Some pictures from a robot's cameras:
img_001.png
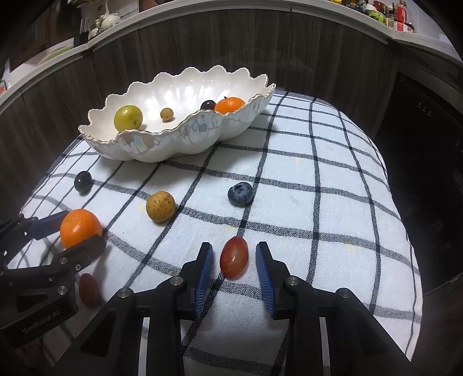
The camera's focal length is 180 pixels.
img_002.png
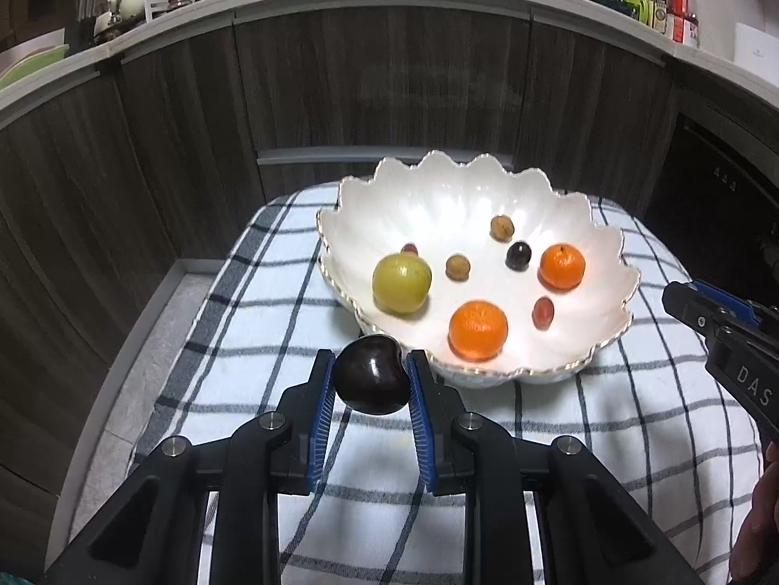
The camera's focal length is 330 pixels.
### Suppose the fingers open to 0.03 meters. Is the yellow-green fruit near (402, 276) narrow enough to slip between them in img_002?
no

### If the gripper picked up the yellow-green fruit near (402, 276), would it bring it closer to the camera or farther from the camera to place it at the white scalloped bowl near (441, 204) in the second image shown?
farther

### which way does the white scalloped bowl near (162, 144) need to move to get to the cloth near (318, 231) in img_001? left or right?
right

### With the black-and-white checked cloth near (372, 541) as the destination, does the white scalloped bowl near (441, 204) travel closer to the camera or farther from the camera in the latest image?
closer

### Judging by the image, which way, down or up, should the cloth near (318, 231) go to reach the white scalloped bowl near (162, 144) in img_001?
up

